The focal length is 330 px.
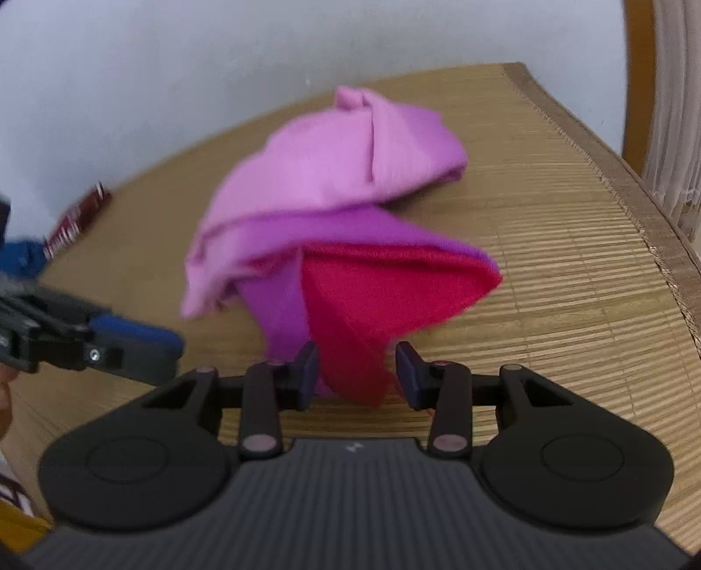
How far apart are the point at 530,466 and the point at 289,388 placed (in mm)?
73

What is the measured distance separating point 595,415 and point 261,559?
78 millimetres

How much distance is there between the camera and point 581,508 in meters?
0.038

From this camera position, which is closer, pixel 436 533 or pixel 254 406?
pixel 436 533

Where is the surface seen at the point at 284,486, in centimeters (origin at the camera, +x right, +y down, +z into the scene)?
(-1.3, 3.2, 4.9)

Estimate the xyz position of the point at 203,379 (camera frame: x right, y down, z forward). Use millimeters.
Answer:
(-46, 23, 88)

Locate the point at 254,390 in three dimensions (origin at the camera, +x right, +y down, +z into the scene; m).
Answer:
(-0.028, 0.024, 0.084)

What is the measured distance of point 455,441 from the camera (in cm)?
6.2

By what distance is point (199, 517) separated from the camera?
4.0cm

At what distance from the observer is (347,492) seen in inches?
1.92

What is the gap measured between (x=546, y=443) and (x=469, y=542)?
31 mm

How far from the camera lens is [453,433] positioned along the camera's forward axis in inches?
2.56

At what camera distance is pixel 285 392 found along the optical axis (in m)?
0.097

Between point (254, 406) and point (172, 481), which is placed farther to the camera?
point (254, 406)

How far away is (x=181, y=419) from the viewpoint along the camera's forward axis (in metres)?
0.064

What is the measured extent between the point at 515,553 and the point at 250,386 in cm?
7.7

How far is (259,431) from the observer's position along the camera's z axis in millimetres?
66

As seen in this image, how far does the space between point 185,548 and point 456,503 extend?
0.044 metres

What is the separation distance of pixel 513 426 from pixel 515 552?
34mm

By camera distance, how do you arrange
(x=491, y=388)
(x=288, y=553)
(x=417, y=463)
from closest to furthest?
(x=288, y=553) < (x=417, y=463) < (x=491, y=388)

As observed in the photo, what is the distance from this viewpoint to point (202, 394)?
0.260ft

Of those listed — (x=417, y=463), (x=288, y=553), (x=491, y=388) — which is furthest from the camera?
(x=491, y=388)
